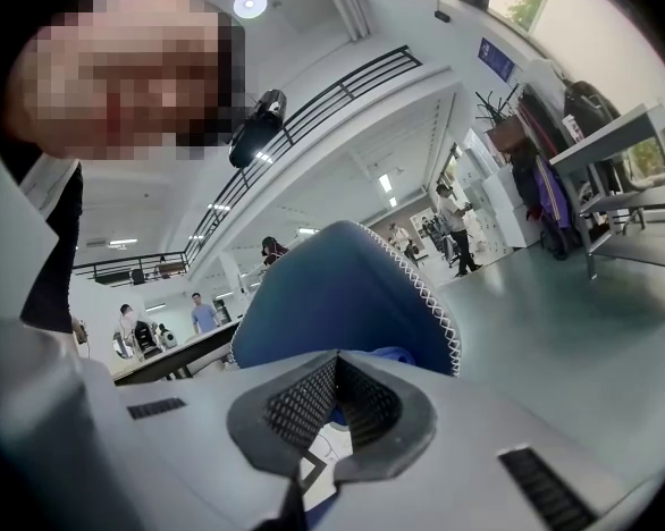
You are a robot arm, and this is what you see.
Seen from the camera, point (194, 242) lies at a depth of 15.8 ft.
The depth of point (448, 152) exceeds that of point (436, 127) by 2.7 ft.
The camera sees point (249, 175) at a depth of 11.1 ft.
The distance separating point (436, 127) and point (249, 175) is roughly 14.0 ft.
Measured in 3D, the distance from point (221, 256) to point (194, 242) is 7.4 ft.
